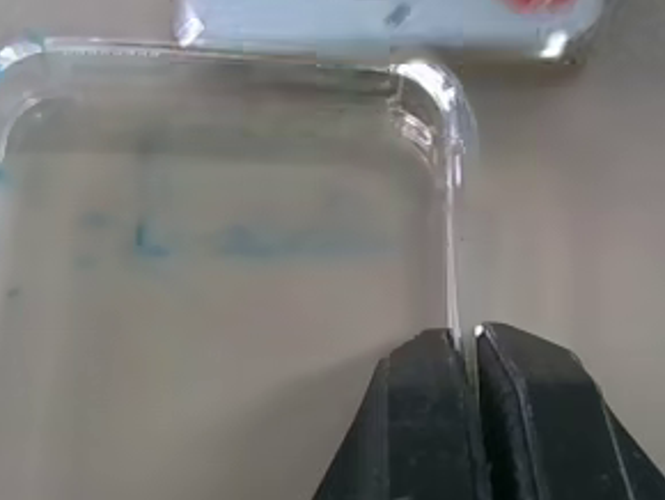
So how far away from us is pixel (76, 306) in this picture, in millimeters?
Answer: 106 mm
So how far away from us is pixel (168, 370) in this picture, in millimeters?
Answer: 102 mm
So how far away from us is pixel (634, 205) in this picture, in millimeters?
Answer: 112 mm
